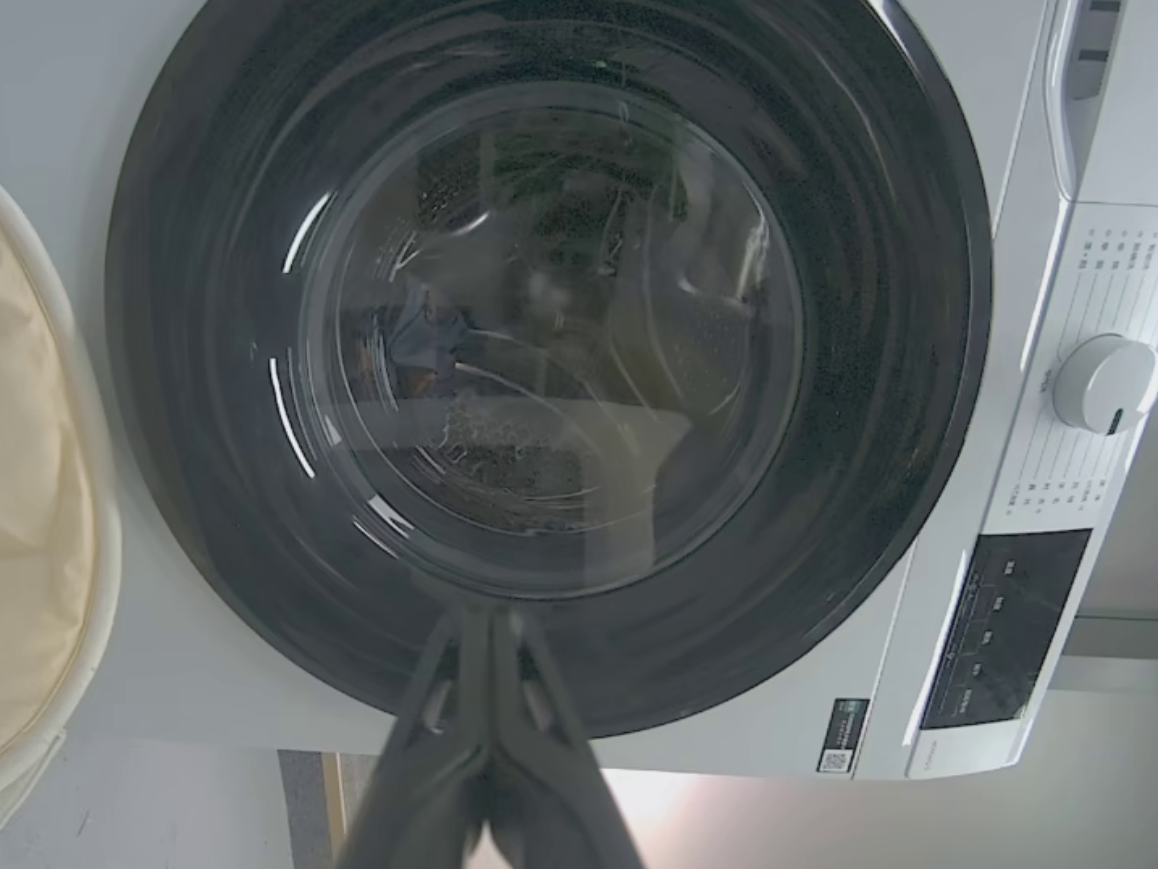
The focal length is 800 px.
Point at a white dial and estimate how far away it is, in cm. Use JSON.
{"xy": [1103, 382], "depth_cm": 41.8}
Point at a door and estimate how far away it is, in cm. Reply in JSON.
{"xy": [207, 386], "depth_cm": 46.4}
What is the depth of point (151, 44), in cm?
41.8
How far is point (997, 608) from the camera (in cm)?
49.7
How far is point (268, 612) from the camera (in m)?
0.519
